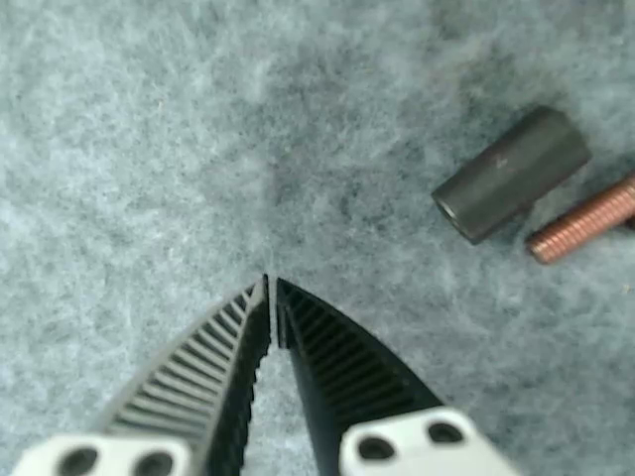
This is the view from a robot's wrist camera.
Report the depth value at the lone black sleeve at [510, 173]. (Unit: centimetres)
Seen from the camera, the lone black sleeve at [510, 173] lies at a depth of 10.6 centimetres.
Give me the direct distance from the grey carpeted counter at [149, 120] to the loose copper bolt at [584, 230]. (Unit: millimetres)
The straight-line distance between the grey carpeted counter at [149, 120] and the loose copper bolt at [584, 230] is 116 millimetres.
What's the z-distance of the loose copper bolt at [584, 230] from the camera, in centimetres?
Along the camera's viewing axis, the loose copper bolt at [584, 230] is 11.4 centimetres out.
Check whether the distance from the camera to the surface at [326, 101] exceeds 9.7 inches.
Nope
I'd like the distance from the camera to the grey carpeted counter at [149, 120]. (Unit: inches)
In camera coordinates, the grey carpeted counter at [149, 120] has a depth of 4.7 inches.
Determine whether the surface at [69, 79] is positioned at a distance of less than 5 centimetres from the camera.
Nope
